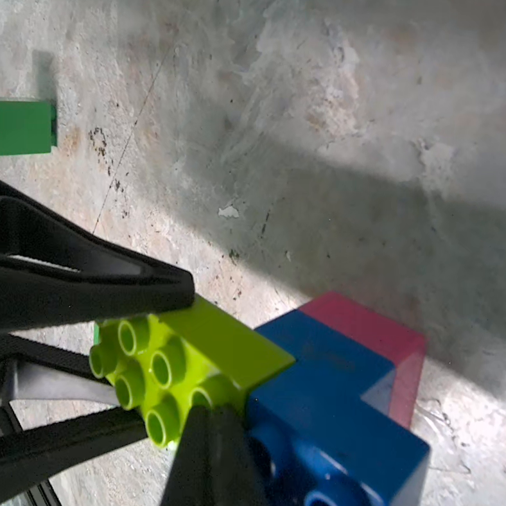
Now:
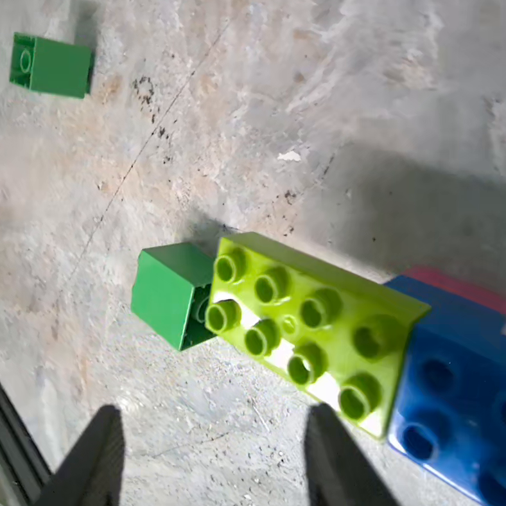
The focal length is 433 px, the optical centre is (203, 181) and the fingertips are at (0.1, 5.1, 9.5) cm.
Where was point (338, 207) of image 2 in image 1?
[279, 271]
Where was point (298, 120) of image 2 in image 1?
[232, 172]
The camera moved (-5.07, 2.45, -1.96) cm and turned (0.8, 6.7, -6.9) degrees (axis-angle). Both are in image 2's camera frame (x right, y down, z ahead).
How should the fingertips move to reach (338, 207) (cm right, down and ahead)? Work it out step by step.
In image 1: (279, 271)
Lens distortion: small
With the camera's turn undone = (279, 271) rotated by (-0.8, -6.7, 6.9) degrees = (216, 282)
Shift in x = 216 - 338 = -122 px
Pixels from centre = 216 - 203 = 13 px
Depth = (focal length * move right - pixels from centre * move ahead) / shift = (433 * (-5.07) - 13 * (-1.96)) / (-122) = (-2195.31 - (-25.48)) / (-122) = -2169.83 / (-122) = 17.8 cm
Right of the camera = (x - centre x) * depth / focal length = (338 - 203) * 17.8 / 433 = 5.5 cm
Down from the camera = (y - centre y) * depth / focal length = (207 - 181) * 17.8 / 433 = 1.1 cm
Offset = (right, down, depth) - fingertips = (5.5, 1.1, 17.8) - (0.1, 5.1, 9.5) = (5.4, -4.0, 8.3) cm
Would the fingertips close on that exact spot? no
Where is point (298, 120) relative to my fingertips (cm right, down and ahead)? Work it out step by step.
In image 1: (232, 172)
Lens distortion: small
With the camera's turn undone = (232, 172) rotated by (-0.8, -6.7, 6.9) degrees = (182, 179)
Shift in x = 182 - 298 = -116 px
Pixels from centre = 182 - 203 = -21 px
Depth = (focal length * move right - pixels from centre * move ahead) / shift = (433 * (-5.07) - (-21) * (-1.96)) / (-116) = (-2195.31 - 41.16) / (-116) = -2236.47 / (-116) = 19.3 cm
Right of the camera: about 4.3 cm
Down from the camera: about -2.5 cm
Offset = (right, down, depth) - fingertips = (4.3, -2.5, 19.3) - (0.1, 5.1, 9.5) = (4.2, -7.6, 9.8) cm
Would the fingertips close on that exact spot? no
